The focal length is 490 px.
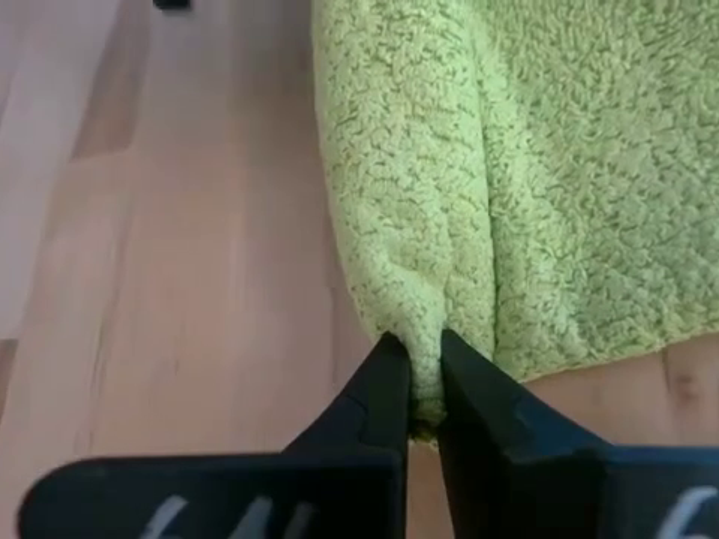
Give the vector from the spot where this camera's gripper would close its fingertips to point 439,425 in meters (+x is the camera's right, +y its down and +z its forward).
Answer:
(0.001, 0.009, -0.023)

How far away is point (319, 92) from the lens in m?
0.127

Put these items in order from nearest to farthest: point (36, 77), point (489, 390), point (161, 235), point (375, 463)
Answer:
point (375, 463) < point (489, 390) < point (161, 235) < point (36, 77)

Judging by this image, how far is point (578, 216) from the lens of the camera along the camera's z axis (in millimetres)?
115

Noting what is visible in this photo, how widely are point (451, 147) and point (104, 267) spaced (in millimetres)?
129

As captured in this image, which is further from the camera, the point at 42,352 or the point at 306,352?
the point at 42,352

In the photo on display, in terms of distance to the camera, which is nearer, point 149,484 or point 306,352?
point 149,484

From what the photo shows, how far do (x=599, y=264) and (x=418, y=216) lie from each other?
4.3 cm

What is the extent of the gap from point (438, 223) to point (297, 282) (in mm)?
48

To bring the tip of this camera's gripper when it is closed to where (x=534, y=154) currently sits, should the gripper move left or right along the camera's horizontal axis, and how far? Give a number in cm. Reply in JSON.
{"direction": "right", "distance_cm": 3.1}

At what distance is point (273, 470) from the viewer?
3.5cm

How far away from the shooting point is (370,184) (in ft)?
0.376

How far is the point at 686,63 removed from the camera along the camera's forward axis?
115mm

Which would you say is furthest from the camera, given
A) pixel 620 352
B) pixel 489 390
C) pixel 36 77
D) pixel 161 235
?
pixel 36 77

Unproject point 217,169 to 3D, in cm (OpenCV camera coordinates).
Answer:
(-4.8, -3.4, 16.6)

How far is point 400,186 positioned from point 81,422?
12.7 cm

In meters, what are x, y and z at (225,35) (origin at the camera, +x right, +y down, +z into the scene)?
(-0.051, -0.089, 0.185)

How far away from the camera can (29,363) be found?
17.4 centimetres

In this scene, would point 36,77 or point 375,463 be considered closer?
point 375,463

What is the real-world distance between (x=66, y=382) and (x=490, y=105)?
0.160 meters

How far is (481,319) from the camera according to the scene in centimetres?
11.1

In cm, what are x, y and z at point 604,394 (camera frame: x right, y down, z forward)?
(5.3, 2.7, 10.4)

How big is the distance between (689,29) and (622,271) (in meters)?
0.064

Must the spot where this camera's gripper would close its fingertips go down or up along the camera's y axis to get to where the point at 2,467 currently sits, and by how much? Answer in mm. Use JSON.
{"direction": "down", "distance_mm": 47}

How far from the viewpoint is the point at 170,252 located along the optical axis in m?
0.164

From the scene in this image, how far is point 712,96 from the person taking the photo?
111mm

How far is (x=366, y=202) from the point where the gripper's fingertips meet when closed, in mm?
37
